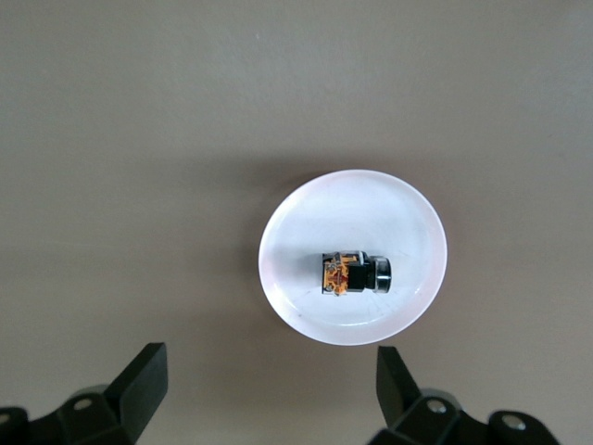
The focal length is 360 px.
The lateral offset of the plate at (x=367, y=210) from the gripper fingertips is 7.9 cm to the right.
In the gripper frame, the vertical correction needed to align with the plate at (x=367, y=210) is 5.1 cm up.
